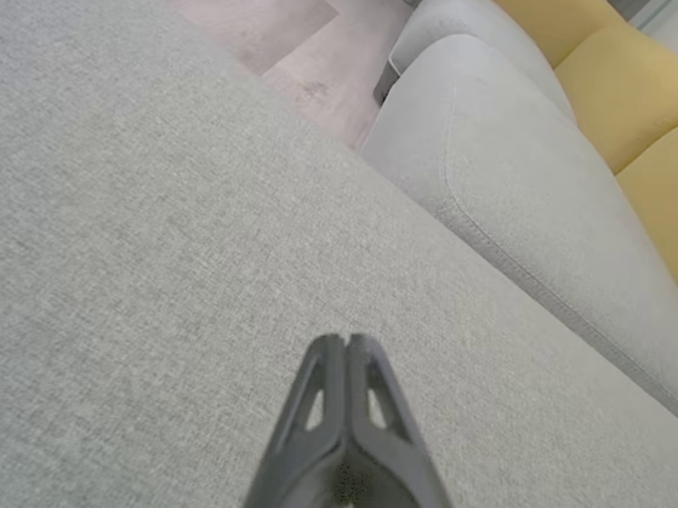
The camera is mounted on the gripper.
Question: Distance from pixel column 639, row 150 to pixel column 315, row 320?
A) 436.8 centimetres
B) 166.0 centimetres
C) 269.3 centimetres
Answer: B)

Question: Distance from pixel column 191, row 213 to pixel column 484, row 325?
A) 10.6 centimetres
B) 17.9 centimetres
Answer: B)

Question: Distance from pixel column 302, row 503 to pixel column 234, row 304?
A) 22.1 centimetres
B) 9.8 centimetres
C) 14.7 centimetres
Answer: C)

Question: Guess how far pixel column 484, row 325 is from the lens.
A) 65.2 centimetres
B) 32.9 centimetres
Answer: B)

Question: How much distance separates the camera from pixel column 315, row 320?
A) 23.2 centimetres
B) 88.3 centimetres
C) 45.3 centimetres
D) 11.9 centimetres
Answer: A)

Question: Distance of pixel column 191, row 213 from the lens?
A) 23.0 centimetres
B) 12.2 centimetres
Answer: A)

